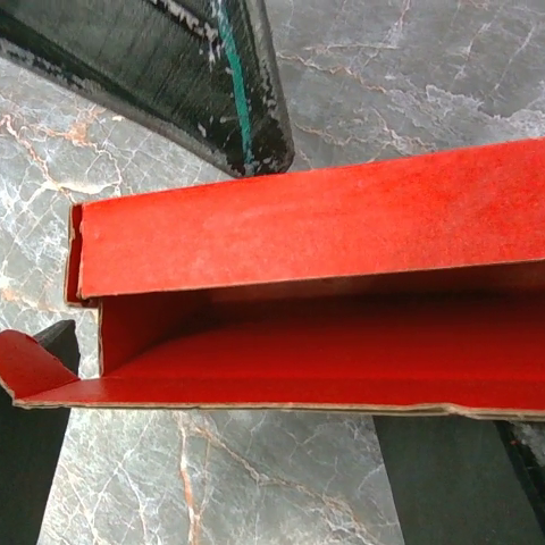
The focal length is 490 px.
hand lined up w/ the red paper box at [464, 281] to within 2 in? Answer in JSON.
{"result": false}

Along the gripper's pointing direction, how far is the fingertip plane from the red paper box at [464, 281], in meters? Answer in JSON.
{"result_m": 0.019}

